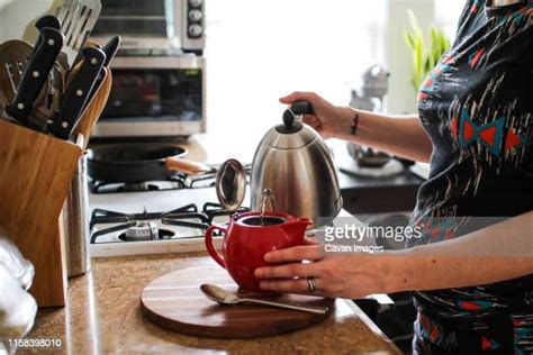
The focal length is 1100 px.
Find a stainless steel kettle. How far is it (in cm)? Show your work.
Location: (296, 170)
Edge pixels: (285, 111), (314, 226)
Size in pixels = √((314 − 285)² + (226 − 111)²) = 119 px
Actual size ≈ 20.9 cm
Depth = focal length × actual size ÷ size in pixels = 1100 × 20.9 ÷ 119 = 193.2 cm
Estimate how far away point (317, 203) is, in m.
1.957
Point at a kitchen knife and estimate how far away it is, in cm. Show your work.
Location: (35, 73)
Edge pixels: (16, 119), (55, 29)
Size in pixels = √((55 − 16)² + (119 − 29)²) = 98 px
Actual size ≈ 14.0 cm
Depth = focal length × actual size ÷ size in pixels = 1100 × 14.0 ÷ 98 = 157.1 cm
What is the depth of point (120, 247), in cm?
195.1
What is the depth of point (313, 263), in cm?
162.1
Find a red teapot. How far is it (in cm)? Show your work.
Location: (254, 243)
Edge pixels: (217, 262), (307, 218)
Size in pixels = √((307 − 217)² + (262 − 218)²) = 100 px
Actual size ≈ 14.8 cm
Depth = focal length × actual size ÷ size in pixels = 1100 × 14.8 ÷ 100 = 162.8 cm
